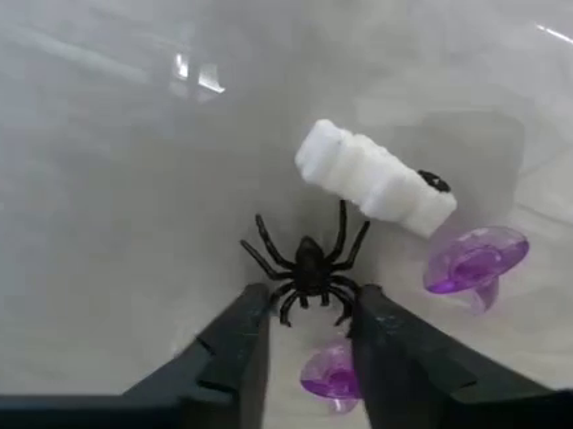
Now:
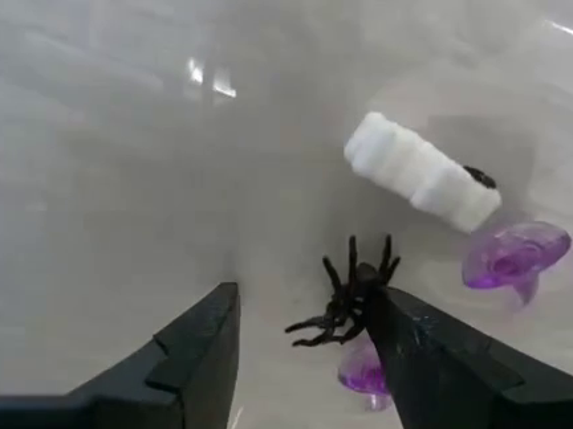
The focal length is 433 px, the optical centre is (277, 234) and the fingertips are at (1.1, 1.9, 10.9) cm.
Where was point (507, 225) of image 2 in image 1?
[469, 229]
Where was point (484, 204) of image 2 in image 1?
[438, 209]
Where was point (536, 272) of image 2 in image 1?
[495, 276]
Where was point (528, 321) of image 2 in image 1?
[493, 324]
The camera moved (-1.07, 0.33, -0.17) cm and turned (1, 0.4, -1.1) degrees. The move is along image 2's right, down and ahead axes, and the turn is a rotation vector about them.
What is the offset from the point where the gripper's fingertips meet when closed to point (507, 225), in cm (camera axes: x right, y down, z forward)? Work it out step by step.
In image 1: (469, 229)
Lens distortion: small
With the camera's turn undone = (469, 229) rotated by (-1, -0.4, 1.1) degrees = (465, 240)
Parallax in x = 465 - 507 = -42 px
Pixels from centre = 465 - 277 = 188 px
Depth = (focal length * move right - pixels from centre * move ahead) / parallax = (433 * (-1.07) - 188 * (-0.17)) / (-42) = (-463.31 - (-31.96)) / (-42) = -431.35 / (-42) = 10.3 cm
Right of the camera = (x - centre x) * depth / focal length = (507 - 277) * 10.3 / 433 = 5.5 cm
Down from the camera = (y - centre y) * depth / focal length = (225 - 234) * 10.3 / 433 = -0.2 cm
From the fingertips = (right, down, depth) - fingertips = (5.5, -0.2, 10.3) - (1.1, 1.9, 10.9) = (4.4, -2.1, -0.6) cm
Would the fingertips close on that exact spot? no
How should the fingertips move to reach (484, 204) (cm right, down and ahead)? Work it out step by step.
In image 1: (438, 209)
Lens distortion: small
With the camera's turn undone = (438, 209) rotated by (-1, -0.4, 1.1) degrees = (435, 220)
Parallax in x = 435 - 484 = -49 px
Pixels from centre = 435 - 277 = 158 px
Depth = (focal length * move right - pixels from centre * move ahead) / parallax = (433 * (-1.07) - 158 * (-0.17)) / (-49) = (-463.31 - (-26.86)) / (-49) = -436.45 / (-49) = 8.9 cm
Right of the camera = (x - centre x) * depth / focal length = (484 - 277) * 8.9 / 433 = 4.3 cm
Down from the camera = (y - centre y) * depth / focal length = (204 - 234) * 8.9 / 433 = -0.6 cm
From the fingertips = (right, down, depth) - fingertips = (4.3, -0.6, 8.9) - (1.1, 1.9, 10.9) = (3.2, -2.5, -2.0) cm
Would the fingertips close on that exact spot? no
